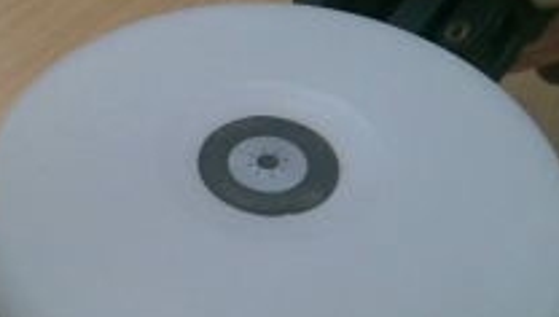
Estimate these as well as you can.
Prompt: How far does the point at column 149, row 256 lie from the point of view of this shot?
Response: Around 5.9 cm.

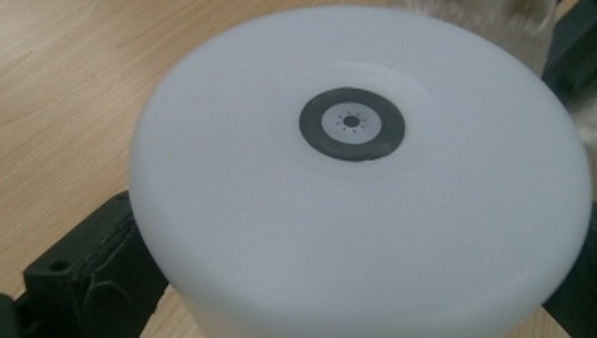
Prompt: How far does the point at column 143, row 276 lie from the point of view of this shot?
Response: Around 7.7 cm.

